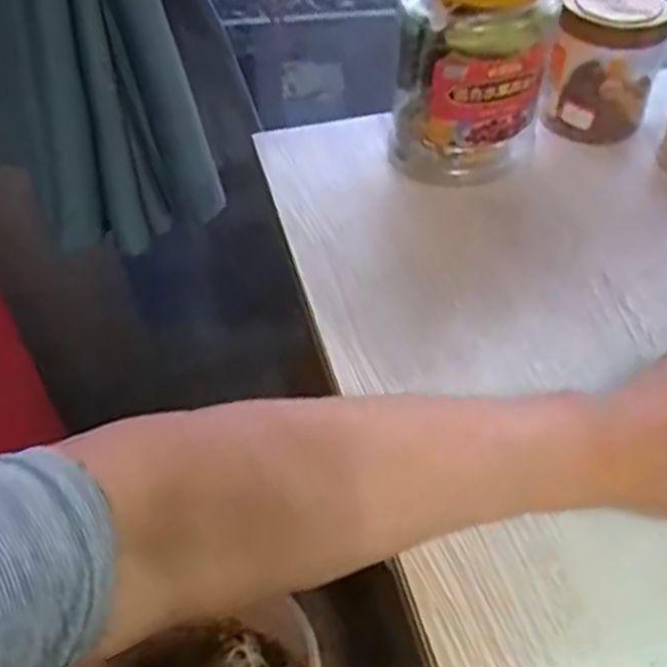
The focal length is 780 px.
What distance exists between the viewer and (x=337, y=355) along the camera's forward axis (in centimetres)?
49.4

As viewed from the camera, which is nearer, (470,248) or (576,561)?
(576,561)

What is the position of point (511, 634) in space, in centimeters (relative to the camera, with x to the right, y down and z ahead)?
(8.4, 14.1, 37.1)

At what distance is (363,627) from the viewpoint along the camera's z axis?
1.193 meters

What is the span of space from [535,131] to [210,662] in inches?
31.30

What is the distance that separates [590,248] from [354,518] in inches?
12.20

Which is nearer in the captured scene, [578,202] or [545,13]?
[545,13]

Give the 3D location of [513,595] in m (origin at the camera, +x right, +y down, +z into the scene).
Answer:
(0.088, 0.127, 0.382)

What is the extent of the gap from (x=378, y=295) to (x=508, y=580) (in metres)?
0.213

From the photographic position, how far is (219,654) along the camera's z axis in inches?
41.41

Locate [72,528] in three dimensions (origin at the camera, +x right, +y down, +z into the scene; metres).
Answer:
(-0.088, 0.065, 0.269)

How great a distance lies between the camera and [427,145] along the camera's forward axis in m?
0.577

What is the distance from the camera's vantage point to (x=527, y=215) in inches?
22.48

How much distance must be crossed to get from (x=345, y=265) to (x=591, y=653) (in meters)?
0.290

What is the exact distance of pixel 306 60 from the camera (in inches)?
46.56

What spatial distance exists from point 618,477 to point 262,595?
0.173 m

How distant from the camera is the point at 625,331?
494mm

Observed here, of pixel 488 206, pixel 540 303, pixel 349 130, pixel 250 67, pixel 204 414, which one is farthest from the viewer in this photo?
pixel 250 67

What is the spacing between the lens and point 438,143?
1.872 ft

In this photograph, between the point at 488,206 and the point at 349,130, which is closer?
the point at 488,206

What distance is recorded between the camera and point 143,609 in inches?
11.91

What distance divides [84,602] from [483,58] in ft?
1.364

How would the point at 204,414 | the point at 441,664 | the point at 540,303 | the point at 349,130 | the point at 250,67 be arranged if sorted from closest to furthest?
1. the point at 204,414
2. the point at 441,664
3. the point at 540,303
4. the point at 349,130
5. the point at 250,67
